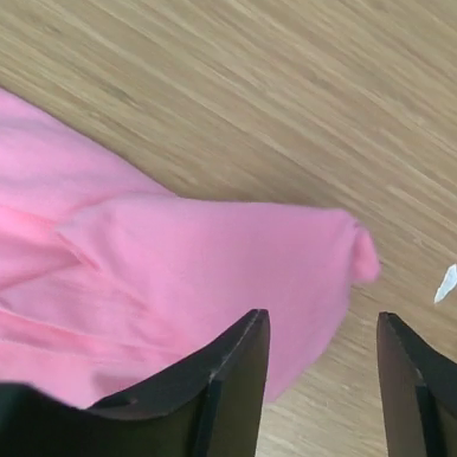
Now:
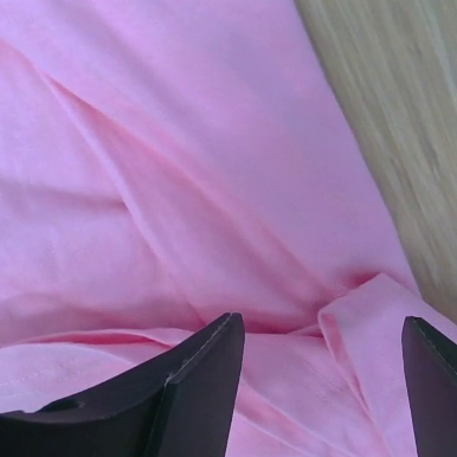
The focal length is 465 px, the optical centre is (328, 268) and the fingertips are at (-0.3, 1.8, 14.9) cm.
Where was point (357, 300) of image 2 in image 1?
[94, 218]
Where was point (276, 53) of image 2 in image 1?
out of view
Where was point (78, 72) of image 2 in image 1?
out of view
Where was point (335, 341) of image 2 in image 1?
[84, 256]
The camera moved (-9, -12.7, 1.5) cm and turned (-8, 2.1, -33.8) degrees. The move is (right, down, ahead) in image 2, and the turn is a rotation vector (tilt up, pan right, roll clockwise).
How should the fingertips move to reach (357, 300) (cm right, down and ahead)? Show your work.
Same point in image 1: (94, 218)
Lens distortion: small
With the camera's turn undone = (94, 218) rotated by (8, -2.1, 33.8) degrees = (153, 17)
Parallax in y = 17 - 300 = -283 px
Pixels from centre = 17 - 268 = -251 px
Depth = (focal length * move down - pixels from centre * move ahead) / parallax = (465 * (-12.7) - (-251) * 1.5) / (-283) = (-5905.5 - (-376.5)) / (-283) = -5529 / (-283) = 19.5 cm
Right of the camera = (x - centre x) * depth / focal length = (357 - 328) * 19.5 / 465 = 1.2 cm
Down from the camera = (y - centre y) * depth / focal length = (300 - 268) * 19.5 / 465 = 1.3 cm
From the fingertips = (right, down, depth) - fingertips = (1.2, 1.3, 19.5) - (-0.3, 1.8, 14.9) = (1.5, -0.5, 4.6) cm
Would the fingertips close on that exact spot? no
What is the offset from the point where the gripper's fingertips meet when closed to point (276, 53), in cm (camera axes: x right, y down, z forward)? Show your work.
Same point in image 1: out of view, so can't triangulate
Depth: about 18.4 cm
Right of the camera = (x - centre x) * depth / focal length = (276 - 328) * 18.4 / 465 = -2.1 cm
Down from the camera = (y - centre y) * depth / focal length = (53 - 268) * 18.4 / 465 = -8.5 cm
From the fingertips = (right, down, depth) - fingertips = (-2.1, -8.5, 18.4) - (-0.3, 1.8, 14.9) = (-1.8, -10.3, 3.5) cm
Would the fingertips close on that exact spot? no
